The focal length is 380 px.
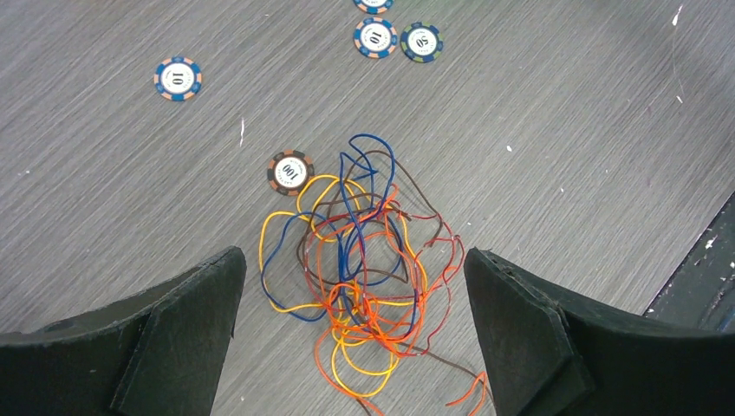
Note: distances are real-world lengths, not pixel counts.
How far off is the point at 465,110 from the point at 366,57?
10.4 cm

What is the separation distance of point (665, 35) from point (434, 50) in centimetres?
24.1

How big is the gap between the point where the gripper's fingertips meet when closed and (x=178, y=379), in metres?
0.076

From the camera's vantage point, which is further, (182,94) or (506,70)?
(506,70)

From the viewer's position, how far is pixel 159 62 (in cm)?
32.8

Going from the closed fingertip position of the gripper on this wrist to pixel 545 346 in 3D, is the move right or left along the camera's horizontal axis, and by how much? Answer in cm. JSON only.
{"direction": "right", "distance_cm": 4.4}

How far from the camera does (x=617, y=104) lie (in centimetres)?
36.1

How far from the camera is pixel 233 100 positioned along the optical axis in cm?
32.9

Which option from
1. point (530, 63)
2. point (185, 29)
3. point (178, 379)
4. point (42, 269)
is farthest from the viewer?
point (530, 63)

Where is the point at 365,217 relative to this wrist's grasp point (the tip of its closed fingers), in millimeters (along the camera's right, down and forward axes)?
(1, -11, 171)

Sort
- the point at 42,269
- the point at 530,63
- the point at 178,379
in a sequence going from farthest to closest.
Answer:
the point at 530,63 → the point at 42,269 → the point at 178,379

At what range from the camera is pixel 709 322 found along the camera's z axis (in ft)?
1.114

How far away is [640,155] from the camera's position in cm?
35.6

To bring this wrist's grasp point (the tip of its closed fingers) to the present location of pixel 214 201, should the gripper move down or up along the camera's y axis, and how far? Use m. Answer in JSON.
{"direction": "up", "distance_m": 0.025}

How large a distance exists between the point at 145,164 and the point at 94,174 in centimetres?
4.1

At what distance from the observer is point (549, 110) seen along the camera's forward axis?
35.4 cm

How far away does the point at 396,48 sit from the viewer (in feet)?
1.144

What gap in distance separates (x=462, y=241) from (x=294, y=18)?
0.834ft

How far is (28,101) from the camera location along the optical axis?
31.4 cm

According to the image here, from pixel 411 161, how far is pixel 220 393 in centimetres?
25.0

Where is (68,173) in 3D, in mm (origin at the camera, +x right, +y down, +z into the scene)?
(-249, -29, 309)

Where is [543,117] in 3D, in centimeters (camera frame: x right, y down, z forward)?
(16.7, -8.7, 35.3)

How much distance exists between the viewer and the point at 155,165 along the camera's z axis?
31.6 centimetres

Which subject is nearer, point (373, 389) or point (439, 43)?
point (373, 389)

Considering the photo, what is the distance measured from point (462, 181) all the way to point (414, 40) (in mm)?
140

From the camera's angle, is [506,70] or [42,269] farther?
[506,70]

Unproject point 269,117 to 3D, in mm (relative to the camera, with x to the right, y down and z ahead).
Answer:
(-86, -81, 330)
